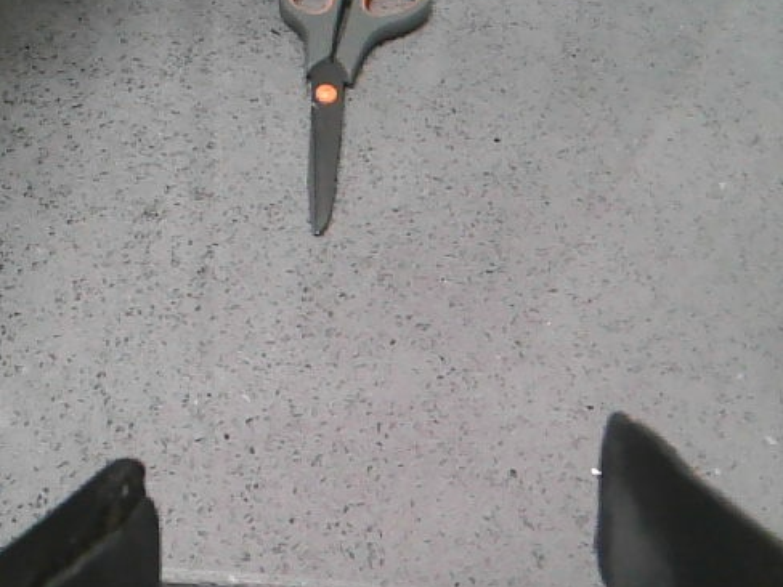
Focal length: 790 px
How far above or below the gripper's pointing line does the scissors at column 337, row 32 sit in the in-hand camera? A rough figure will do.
5 cm up
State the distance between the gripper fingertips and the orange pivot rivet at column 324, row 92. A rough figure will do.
About 29 cm
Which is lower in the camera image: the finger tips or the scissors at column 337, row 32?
The finger tips
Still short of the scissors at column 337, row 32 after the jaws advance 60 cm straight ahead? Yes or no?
No
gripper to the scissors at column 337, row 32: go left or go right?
Left
